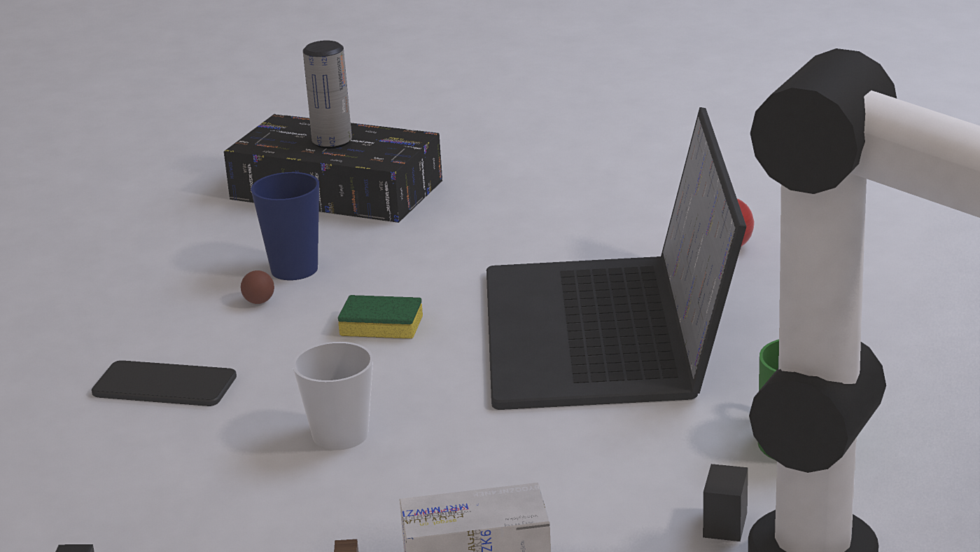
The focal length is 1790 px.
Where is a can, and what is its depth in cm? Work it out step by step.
Pixel: (327, 94)
Opposite edges: (322, 40), (333, 147)
Span in the image = sqrt((333 - 322)^2 + (147 - 40)^2) = 108 px
True span: about 14.1 cm
Distance = focal length * true span / span in the image = 1790 * 14.1 / 108 = 233.7 cm
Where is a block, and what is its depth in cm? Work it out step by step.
Pixel: (725, 502)
Opposite edges: (724, 539), (725, 465)
Span in the image = sqrt((725 - 724)^2 + (539 - 465)^2) = 74 px
True span: about 6.9 cm
Distance = focal length * true span / span in the image = 1790 * 6.9 / 74 = 166.9 cm
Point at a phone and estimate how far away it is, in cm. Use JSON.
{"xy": [164, 383], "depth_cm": 195.1}
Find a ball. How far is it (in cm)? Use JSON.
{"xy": [257, 286], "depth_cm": 210.1}
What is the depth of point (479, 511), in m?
1.583
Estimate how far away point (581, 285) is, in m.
2.098
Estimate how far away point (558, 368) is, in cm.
193.0
